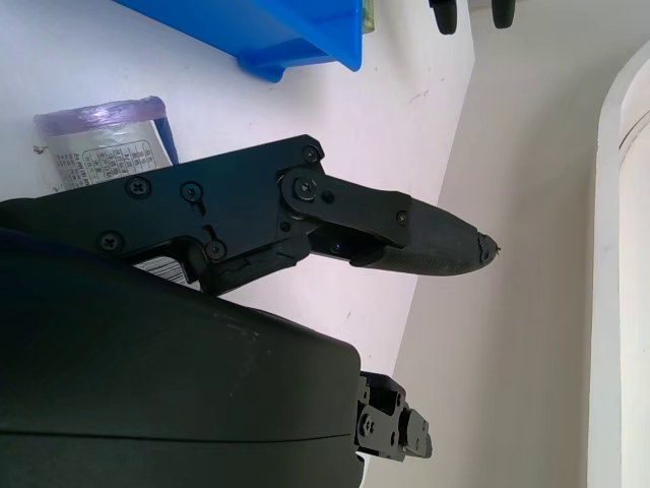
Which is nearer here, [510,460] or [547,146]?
[510,460]

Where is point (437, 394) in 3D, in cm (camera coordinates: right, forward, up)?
(13.4, 51.3, -19.3)

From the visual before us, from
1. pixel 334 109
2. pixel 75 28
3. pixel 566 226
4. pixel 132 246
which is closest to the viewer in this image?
pixel 132 246

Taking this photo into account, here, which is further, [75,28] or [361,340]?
[361,340]

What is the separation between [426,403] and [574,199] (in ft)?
1.15

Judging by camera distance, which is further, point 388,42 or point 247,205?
point 388,42

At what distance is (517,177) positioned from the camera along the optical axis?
0.62m

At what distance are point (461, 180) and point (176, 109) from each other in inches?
20.48

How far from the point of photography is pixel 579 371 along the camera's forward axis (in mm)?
459

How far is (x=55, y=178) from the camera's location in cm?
18.1

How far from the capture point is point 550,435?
442mm

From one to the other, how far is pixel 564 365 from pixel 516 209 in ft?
0.75

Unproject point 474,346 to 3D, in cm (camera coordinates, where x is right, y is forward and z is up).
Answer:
(18.6, 52.3, -13.3)

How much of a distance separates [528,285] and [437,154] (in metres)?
0.24

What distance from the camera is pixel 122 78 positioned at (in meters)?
0.20

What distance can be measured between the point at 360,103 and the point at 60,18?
284 millimetres

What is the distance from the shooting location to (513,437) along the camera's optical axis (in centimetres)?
45.6

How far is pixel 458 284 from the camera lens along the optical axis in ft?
1.88

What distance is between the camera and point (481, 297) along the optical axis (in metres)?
0.55

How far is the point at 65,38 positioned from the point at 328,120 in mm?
221

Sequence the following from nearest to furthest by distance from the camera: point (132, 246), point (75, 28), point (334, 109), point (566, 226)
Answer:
point (132, 246)
point (75, 28)
point (334, 109)
point (566, 226)

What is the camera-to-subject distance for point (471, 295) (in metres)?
0.56

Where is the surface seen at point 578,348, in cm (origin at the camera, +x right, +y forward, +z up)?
(29.2, 47.1, -12.3)
